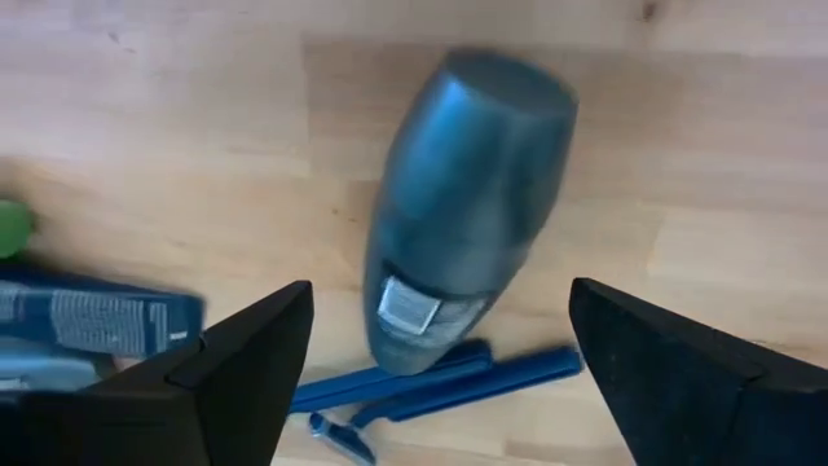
> how big is the grey rounded container at [462, 201] lengthwise
[centimeters] Digits only.
11.0
> Say which is more distant from the camera: the table at [725, 154] or the blue razors at [427, 386].
blue razors
> Give an estimate of the distance between the table at [725, 154] and the grey rounded container at [462, 201]. [centimeters] Digits only.
8.2
> Find the true width of the grey rounded container at [462, 201]. [centimeters] Digits only.
4.4
> Quick one: depth of the grey rounded container at [462, 201]? [centimeters] Digits only.
10.1
